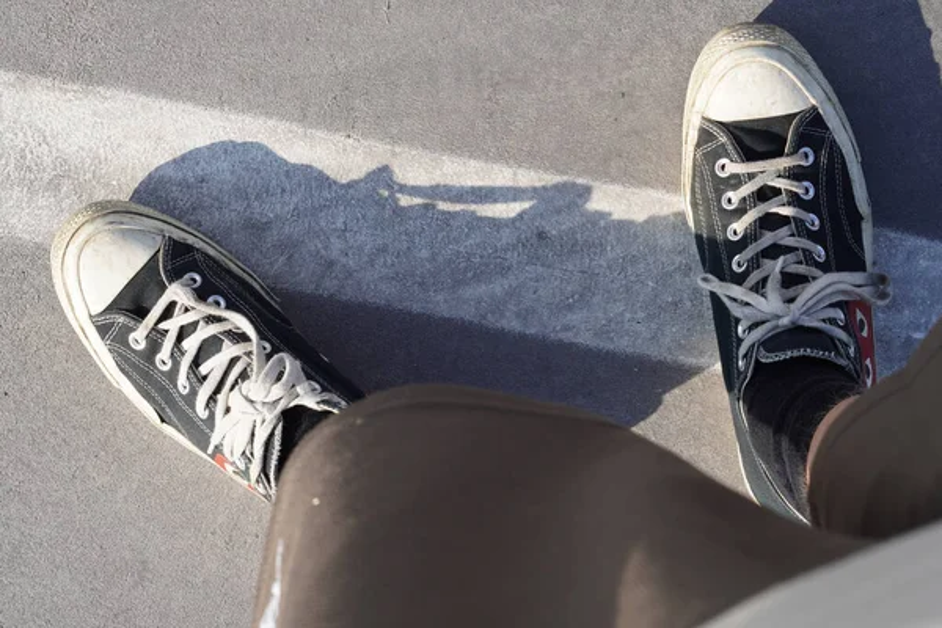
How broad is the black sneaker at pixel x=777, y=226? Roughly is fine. Just about 0.09 m.
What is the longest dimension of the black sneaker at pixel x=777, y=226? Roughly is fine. Looks like 0.28 m.
